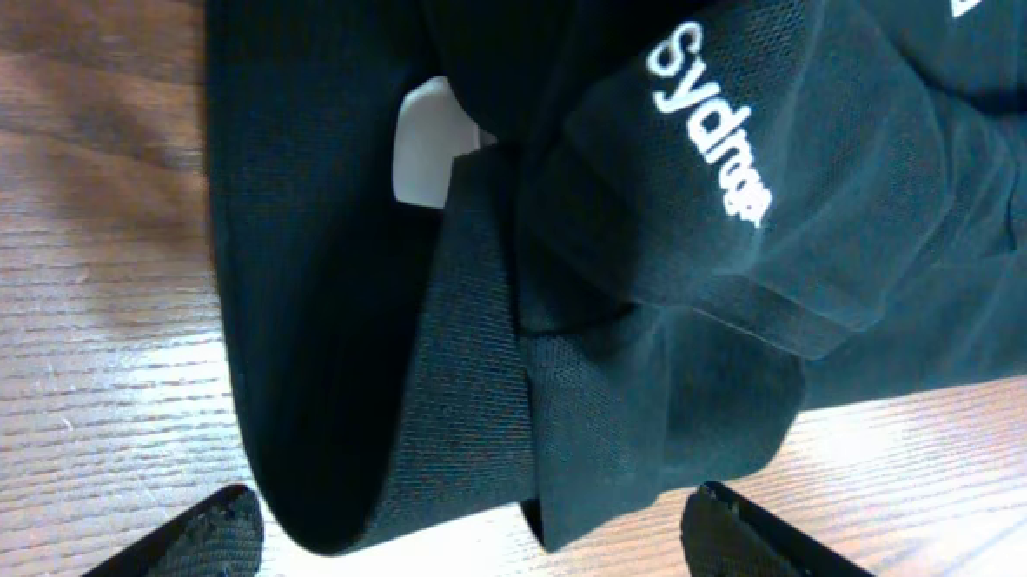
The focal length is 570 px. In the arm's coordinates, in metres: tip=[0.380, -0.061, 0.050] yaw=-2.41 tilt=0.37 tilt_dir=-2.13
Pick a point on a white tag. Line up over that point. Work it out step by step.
White tag: pixel (433, 143)
Where the gripper would land: (447, 472)
Gap right in the image: about 0.010 m, ignoring height (the point only appears left of the landing spot because of the viewpoint)
Gap up in the image: about 0.057 m
Image right, in the arm's axes = (cos(yaw), sin(yaw)) = (cos(-2.41), sin(-2.41)) = (-0.744, -0.668)
Image up, in the arm's axes = (-sin(yaw), cos(yaw)) = (0.668, -0.744)
Move = gap right * image right + gap up * image up = 0.010 * (-0.744, -0.668) + 0.057 * (0.668, -0.744) = (0.031, -0.049) m
Target = tip + move = (0.380, -0.061) + (0.031, -0.049) = (0.411, -0.110) m
Length of the move = sqrt(0.031^2 + (-0.049)^2) = 0.058 m
Already lined up (within 0.02 m)? 0.058 >= 0.02, so no
